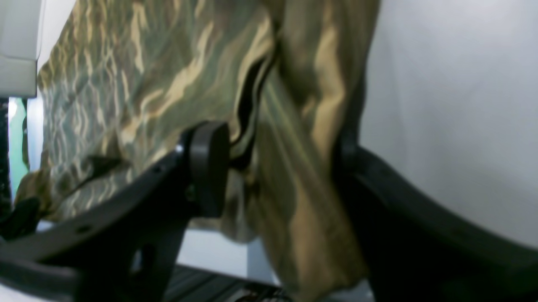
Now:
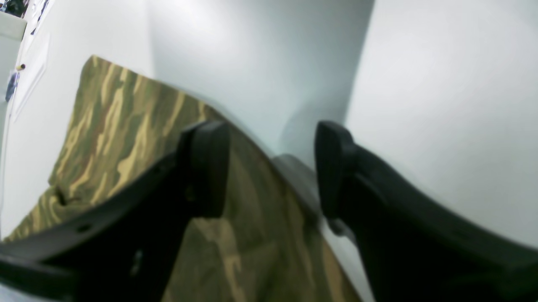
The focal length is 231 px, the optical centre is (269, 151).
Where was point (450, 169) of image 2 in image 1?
out of view
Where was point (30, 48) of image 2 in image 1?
out of view
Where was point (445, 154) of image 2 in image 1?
out of view
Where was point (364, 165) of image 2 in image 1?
on the gripper
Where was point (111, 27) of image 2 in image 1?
out of view
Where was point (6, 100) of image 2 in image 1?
out of view
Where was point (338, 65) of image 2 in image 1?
out of view
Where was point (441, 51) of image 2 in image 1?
out of view
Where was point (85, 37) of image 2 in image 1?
out of view
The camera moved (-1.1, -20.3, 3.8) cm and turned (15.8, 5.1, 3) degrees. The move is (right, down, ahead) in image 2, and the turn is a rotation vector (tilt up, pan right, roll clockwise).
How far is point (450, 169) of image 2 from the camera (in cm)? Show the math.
In image 1: out of view, so can't triangulate
Depth by eye ≈ 9.0 cm
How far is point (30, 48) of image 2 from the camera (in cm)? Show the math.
In image 1: out of view, so can't triangulate
Depth by eye ≈ 56.4 cm
